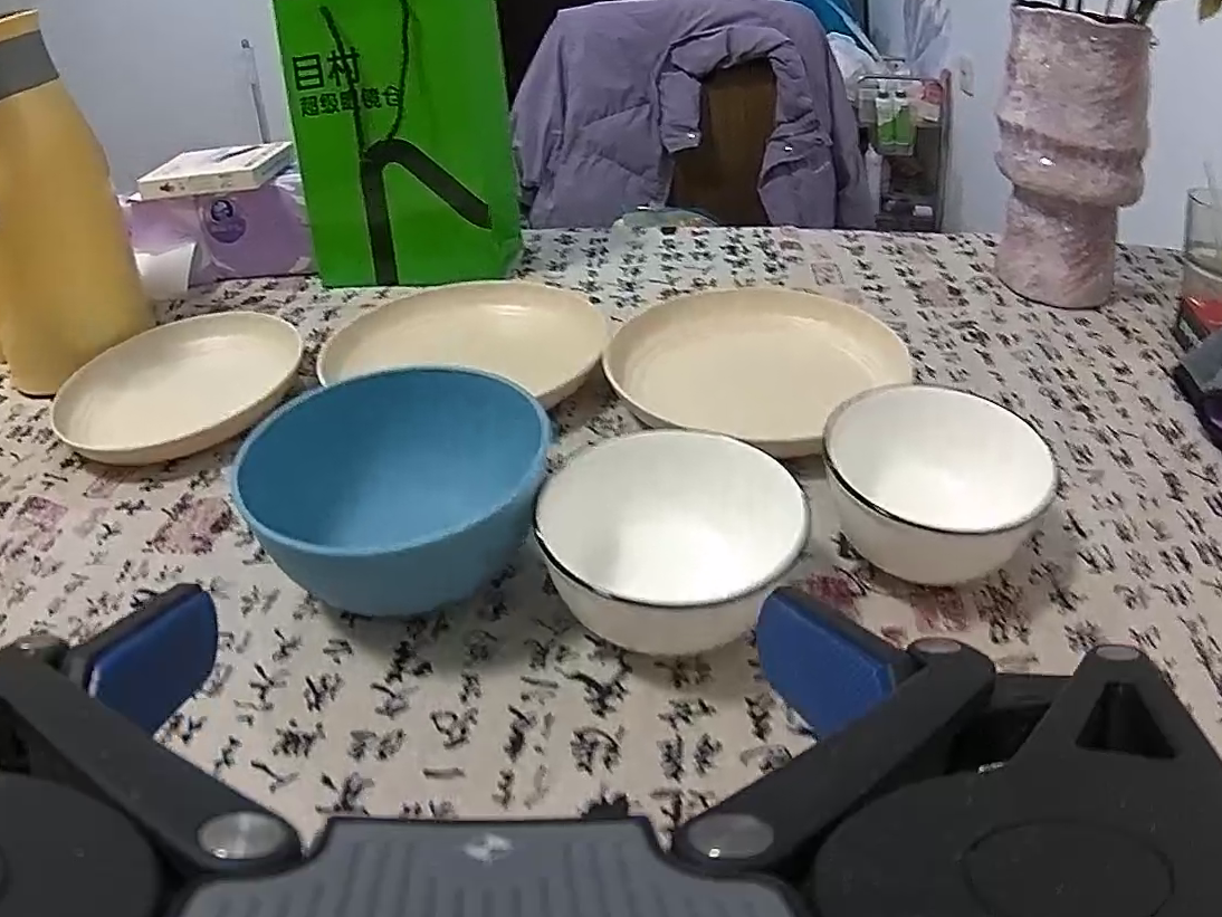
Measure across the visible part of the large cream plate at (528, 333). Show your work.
Actual span ≈ 19.1 cm
Edges: (345, 324), (603, 350)
Span in the image = √((603 − 345)² + (350 − 324)²) = 259 px
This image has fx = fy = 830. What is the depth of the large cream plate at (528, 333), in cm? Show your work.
Distance from the camera = focal length × actual span ÷ span in the image = 830 × 19.1 ÷ 259 = 61.2 cm
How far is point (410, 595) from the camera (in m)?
0.339
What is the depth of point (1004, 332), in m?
0.537
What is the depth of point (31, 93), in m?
0.543
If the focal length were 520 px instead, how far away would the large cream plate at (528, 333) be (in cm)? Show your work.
Distance from the camera = focal length × actual span ÷ span in the image = 520 × 19.1 ÷ 259 = 38.3 cm
